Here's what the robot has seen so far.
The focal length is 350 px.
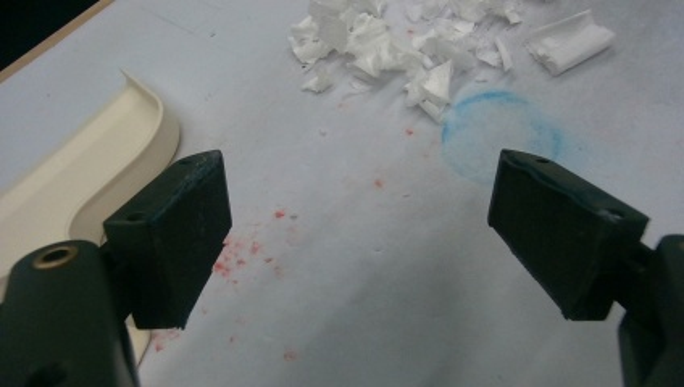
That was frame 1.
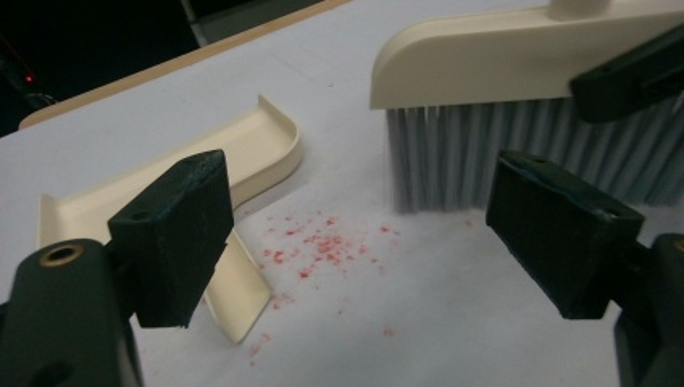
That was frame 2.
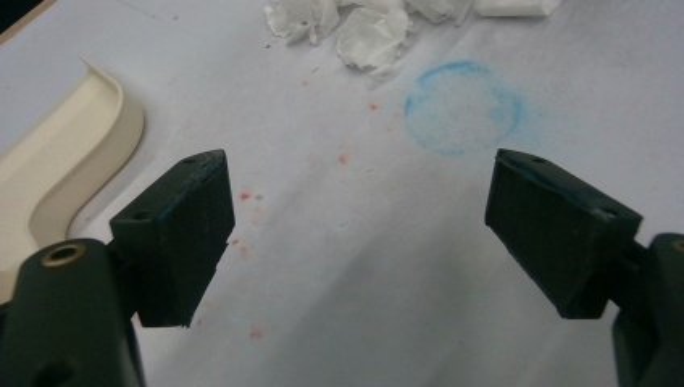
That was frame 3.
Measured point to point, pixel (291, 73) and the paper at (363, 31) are 4.3cm apart.
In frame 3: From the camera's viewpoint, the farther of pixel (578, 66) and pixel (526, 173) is pixel (578, 66).
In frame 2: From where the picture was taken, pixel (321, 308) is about 17.0cm away.
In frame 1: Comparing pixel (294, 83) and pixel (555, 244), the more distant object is pixel (294, 83).
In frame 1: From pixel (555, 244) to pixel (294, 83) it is 16.1cm.
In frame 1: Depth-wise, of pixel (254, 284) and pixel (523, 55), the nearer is pixel (254, 284).
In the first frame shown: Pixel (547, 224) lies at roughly 8.2cm from the camera.
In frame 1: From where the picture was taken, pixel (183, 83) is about 23.3cm away.
